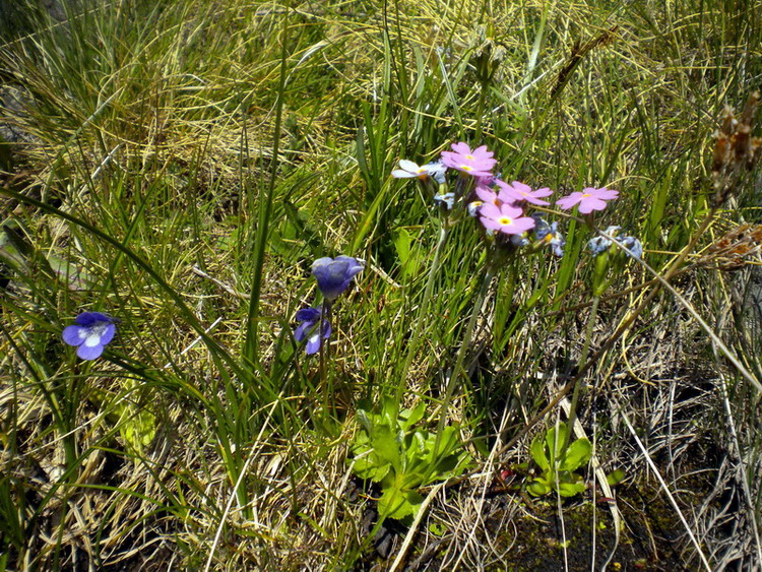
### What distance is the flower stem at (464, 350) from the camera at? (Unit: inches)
Approx. 10.6in.

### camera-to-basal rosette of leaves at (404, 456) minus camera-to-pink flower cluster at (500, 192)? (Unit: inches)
Approx. 2.0in.

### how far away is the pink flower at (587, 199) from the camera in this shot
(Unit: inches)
Approx. 10.4in.

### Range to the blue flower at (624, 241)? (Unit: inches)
Approx. 10.6in.

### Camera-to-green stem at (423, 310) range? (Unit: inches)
Approx. 11.4in.

